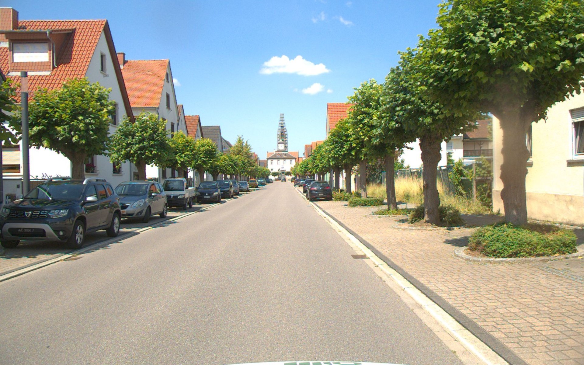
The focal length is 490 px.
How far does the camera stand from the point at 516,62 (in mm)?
7726

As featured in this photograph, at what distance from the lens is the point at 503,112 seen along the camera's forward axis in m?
8.88

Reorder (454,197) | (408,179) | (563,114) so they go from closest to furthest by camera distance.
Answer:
(563,114) < (454,197) < (408,179)

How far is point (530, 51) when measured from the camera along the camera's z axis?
8.32 m

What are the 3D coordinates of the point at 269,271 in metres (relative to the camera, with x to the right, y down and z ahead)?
(-0.46, 1.48, 8.32)

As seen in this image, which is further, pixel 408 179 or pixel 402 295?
pixel 408 179

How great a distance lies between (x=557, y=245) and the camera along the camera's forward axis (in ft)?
27.9

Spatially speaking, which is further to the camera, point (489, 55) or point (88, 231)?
point (88, 231)

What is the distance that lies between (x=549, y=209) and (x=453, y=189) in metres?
9.54

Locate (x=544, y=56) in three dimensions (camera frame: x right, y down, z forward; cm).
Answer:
(383, -181, 759)

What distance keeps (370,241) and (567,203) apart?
569 centimetres

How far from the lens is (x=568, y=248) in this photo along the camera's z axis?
8594mm

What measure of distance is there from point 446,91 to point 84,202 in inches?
355

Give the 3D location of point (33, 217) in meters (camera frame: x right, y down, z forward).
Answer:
(-6.06, 0.84, 11.29)

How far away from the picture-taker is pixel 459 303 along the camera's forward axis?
6.05 m

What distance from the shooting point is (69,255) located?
1134 centimetres

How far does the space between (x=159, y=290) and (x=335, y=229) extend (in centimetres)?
901

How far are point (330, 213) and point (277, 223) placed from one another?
19.4 ft

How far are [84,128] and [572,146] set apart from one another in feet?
47.2

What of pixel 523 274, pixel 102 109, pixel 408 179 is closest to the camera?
pixel 523 274

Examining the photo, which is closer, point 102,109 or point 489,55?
point 489,55

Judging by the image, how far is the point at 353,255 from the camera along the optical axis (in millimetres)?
10283

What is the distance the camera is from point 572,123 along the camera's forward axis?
13.1m
